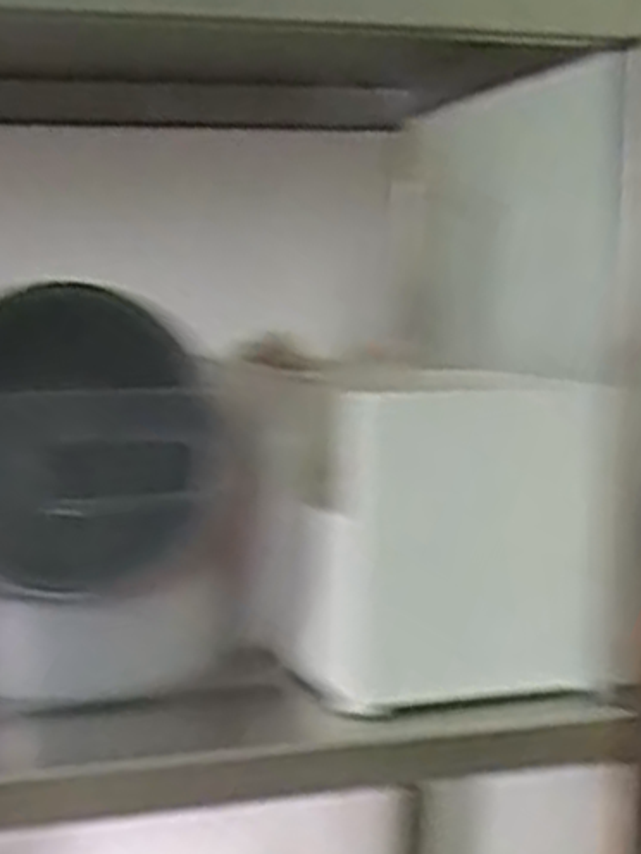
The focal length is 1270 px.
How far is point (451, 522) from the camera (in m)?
0.58
